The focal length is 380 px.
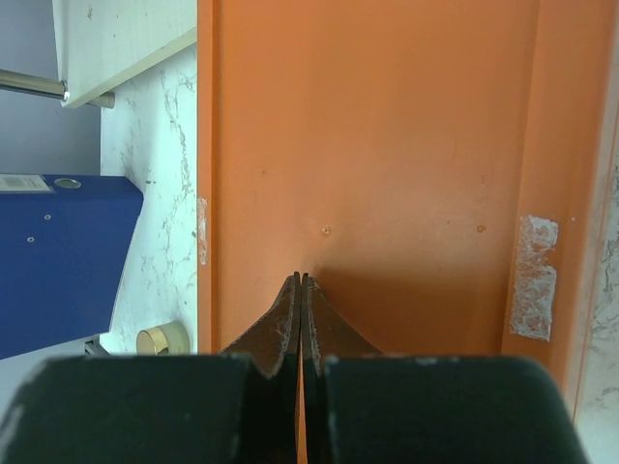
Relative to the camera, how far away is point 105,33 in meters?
0.435

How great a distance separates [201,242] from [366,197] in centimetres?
9.6

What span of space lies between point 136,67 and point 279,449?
443 mm

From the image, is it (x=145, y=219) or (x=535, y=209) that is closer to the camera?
(x=535, y=209)

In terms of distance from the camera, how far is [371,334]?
136 millimetres

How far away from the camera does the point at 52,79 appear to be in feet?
1.719

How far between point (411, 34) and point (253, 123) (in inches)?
2.99

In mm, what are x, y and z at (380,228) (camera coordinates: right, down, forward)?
(25, -1, 130)

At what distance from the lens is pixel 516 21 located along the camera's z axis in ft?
0.316

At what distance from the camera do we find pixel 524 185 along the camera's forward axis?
96mm

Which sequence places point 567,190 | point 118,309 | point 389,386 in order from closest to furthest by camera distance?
point 389,386
point 567,190
point 118,309

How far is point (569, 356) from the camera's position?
0.318 ft

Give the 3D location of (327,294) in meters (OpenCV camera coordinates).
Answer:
(0.008, 0.024, 0.148)

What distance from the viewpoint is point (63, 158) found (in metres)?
0.609

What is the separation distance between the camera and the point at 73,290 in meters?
0.553

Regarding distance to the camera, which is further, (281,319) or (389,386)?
(281,319)

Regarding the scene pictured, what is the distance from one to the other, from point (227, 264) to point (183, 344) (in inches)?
13.68

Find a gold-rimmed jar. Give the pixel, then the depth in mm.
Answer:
[162, 338], 471 mm
